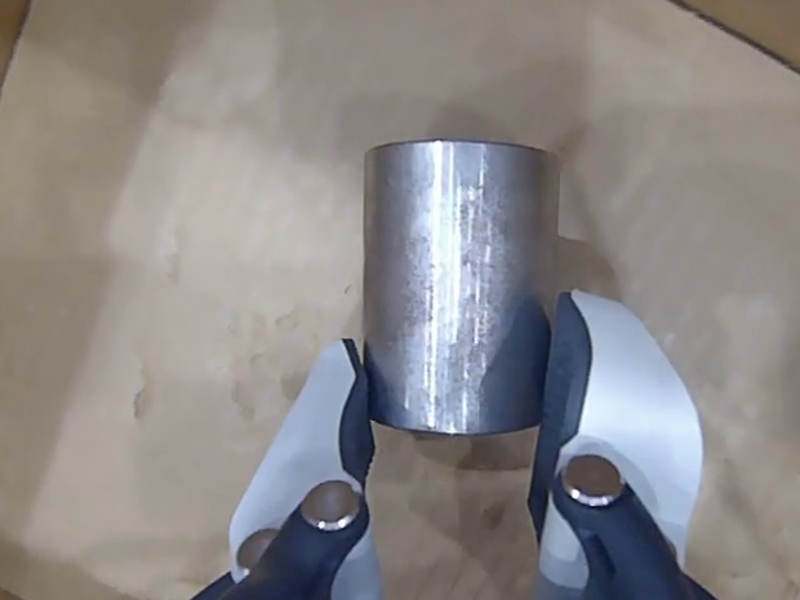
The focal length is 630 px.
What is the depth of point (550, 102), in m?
0.14
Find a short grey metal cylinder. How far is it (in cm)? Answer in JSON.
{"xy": [461, 220], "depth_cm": 10.3}
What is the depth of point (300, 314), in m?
0.15
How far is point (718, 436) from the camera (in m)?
0.15
